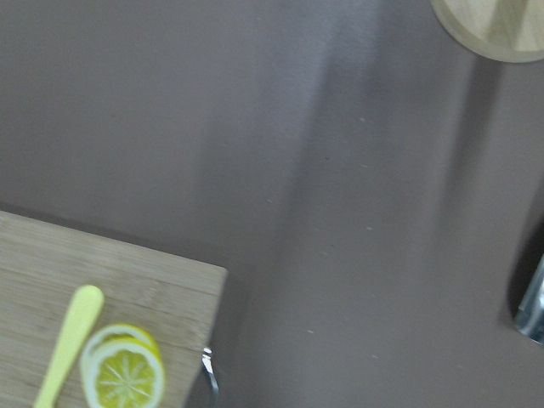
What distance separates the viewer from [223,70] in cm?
33.8

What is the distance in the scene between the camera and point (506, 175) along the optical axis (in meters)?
0.331

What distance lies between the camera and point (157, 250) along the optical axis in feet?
1.068

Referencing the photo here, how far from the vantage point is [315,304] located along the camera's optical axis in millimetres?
323

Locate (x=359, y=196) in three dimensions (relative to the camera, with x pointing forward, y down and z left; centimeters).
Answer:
(33.0, -0.5, -7.3)

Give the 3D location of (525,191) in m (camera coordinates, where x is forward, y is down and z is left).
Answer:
(0.330, -0.009, -0.213)

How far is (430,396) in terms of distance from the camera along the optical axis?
317 mm

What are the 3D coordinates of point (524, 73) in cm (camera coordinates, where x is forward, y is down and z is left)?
(33.8, -11.2, -21.7)

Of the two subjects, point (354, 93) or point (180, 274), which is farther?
point (354, 93)

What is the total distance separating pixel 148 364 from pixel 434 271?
0.775ft

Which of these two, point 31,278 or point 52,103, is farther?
point 52,103

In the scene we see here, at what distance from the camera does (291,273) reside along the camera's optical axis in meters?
0.325

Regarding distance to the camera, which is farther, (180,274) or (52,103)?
(52,103)

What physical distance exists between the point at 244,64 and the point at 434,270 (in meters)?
0.237

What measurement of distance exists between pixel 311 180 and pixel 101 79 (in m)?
0.200

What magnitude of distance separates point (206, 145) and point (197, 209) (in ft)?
0.179

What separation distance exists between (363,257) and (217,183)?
0.448 ft

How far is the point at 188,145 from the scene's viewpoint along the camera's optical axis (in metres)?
0.333

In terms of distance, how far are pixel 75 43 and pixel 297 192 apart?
232 mm

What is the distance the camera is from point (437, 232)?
1.074 feet

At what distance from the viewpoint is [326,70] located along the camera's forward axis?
33.8cm
